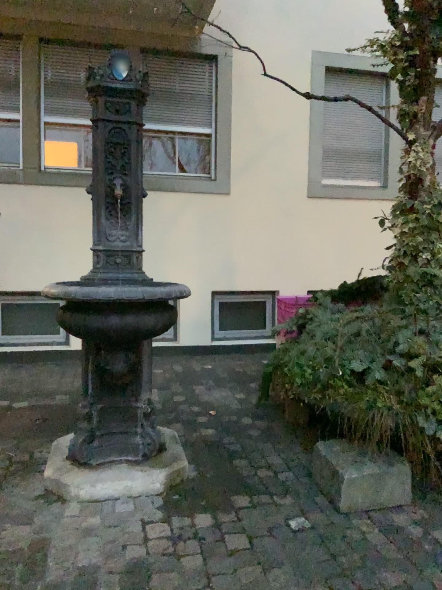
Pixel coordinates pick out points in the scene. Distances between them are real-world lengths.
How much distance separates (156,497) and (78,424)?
0.56 meters

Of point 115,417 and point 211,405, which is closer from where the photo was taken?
point 115,417

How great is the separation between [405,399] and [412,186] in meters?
1.47

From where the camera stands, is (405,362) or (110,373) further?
(405,362)

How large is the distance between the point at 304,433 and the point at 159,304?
154cm

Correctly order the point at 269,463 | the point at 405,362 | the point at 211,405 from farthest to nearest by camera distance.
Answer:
the point at 211,405 → the point at 269,463 → the point at 405,362

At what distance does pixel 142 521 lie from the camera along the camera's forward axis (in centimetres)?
215

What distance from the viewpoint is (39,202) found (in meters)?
4.76

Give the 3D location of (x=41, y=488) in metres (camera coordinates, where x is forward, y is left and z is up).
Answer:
(2.38, 0.87, -0.97)

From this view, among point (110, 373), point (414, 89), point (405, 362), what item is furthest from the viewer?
point (414, 89)

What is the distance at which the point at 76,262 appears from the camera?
4.84 m

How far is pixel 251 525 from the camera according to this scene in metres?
2.14

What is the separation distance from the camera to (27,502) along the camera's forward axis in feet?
7.45

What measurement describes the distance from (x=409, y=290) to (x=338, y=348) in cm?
59

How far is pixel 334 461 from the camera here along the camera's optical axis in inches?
93.5

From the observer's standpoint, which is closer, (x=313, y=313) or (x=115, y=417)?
(x=115, y=417)

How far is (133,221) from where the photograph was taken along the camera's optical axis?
2.55m

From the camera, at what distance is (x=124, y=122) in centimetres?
251

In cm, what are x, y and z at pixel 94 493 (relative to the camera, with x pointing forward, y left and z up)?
(231, 59, -96)

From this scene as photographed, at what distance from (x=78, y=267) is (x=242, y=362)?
1872mm

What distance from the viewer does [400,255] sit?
3.19m

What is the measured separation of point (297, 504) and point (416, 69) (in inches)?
101

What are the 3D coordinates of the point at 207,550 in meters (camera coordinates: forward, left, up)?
(1.97, 0.05, -1.05)
